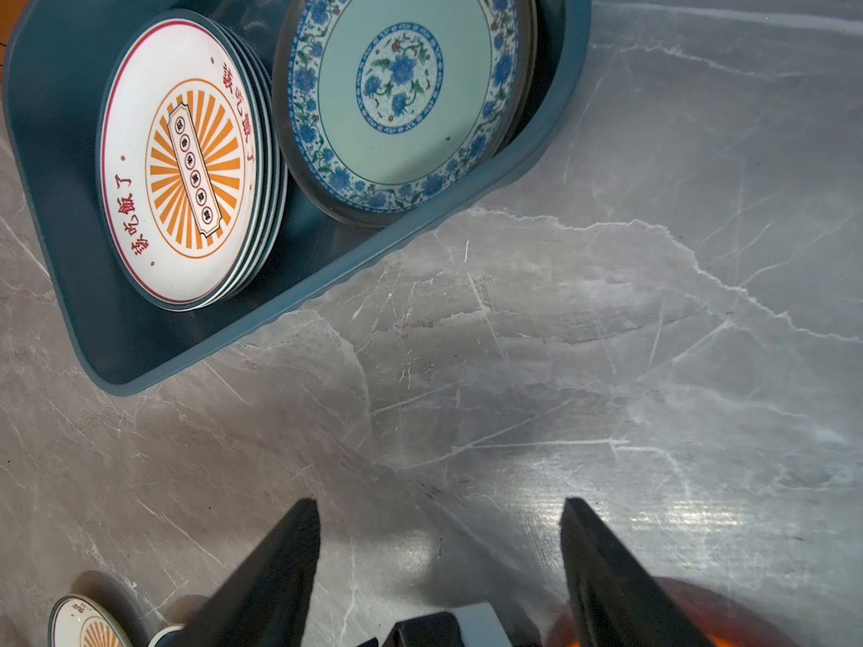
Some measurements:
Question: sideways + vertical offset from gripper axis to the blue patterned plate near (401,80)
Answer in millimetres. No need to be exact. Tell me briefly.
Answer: Go 17 millimetres left and 99 millimetres up.

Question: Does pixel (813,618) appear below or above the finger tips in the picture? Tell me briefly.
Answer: In the picture, pixel (813,618) is below the finger tips.

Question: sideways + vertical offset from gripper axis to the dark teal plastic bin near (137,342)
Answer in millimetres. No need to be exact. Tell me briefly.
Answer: You'd move 220 millimetres left and 59 millimetres down.

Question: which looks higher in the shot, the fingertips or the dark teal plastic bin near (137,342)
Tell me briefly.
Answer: The dark teal plastic bin near (137,342) is higher in the shot.

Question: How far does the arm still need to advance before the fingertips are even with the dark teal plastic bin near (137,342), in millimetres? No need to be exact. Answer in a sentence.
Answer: To be level with the dark teal plastic bin, the gripper must still advance 175 millimetres.

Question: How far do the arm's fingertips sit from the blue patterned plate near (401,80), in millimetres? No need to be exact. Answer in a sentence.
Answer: The straight-line distance between the gripper tips and the blue patterned plate near (401,80) is 198 millimetres.

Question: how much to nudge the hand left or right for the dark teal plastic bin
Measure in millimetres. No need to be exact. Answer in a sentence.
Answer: The TCP must translate sideways to align with the dark teal plastic bin, by 220 millimetres left.

